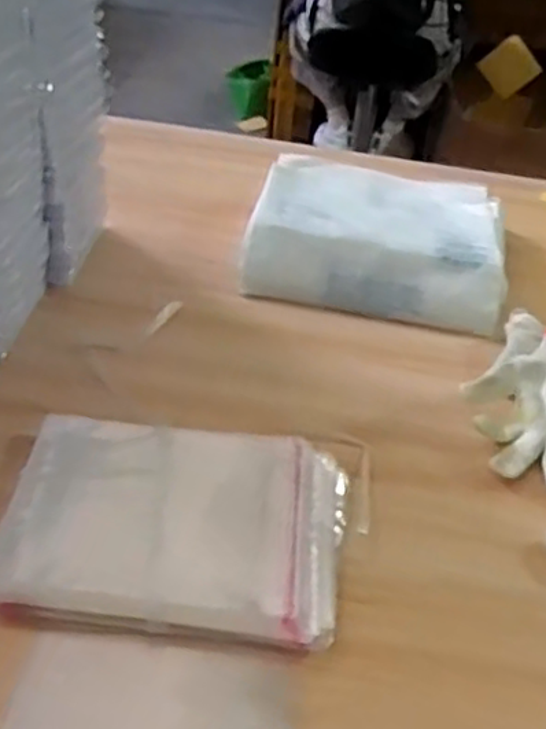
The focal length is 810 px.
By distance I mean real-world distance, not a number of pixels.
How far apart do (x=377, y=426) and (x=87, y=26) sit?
51.3 cm

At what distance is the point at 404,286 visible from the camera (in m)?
0.928

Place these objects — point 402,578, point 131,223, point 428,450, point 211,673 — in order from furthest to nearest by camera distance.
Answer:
point 131,223
point 428,450
point 402,578
point 211,673

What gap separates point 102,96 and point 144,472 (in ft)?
1.580

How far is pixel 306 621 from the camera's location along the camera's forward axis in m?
0.583

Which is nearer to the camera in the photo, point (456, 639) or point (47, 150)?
point (456, 639)

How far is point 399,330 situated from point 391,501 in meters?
0.280

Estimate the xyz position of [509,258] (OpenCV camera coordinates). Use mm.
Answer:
(313, -140, 1089)

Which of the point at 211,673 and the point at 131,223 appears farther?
the point at 131,223

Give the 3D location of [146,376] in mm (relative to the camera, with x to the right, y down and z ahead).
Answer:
(-132, 13, 833)

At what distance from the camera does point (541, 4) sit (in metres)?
2.491

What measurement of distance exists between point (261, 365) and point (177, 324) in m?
0.105

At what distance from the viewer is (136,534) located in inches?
24.10

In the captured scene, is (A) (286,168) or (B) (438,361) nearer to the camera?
(B) (438,361)

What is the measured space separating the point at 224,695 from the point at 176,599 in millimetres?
76

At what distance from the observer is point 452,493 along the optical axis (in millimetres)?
724

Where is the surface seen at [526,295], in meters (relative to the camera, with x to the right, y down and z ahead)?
(0.311, -0.084, 1.012)

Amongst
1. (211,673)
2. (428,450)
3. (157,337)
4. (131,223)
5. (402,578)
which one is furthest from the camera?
(131,223)

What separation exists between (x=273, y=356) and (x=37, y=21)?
408 millimetres

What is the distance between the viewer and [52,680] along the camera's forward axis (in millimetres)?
538

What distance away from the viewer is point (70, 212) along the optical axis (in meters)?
0.888

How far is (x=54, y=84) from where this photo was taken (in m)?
0.794

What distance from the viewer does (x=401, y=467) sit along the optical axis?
0.743 meters
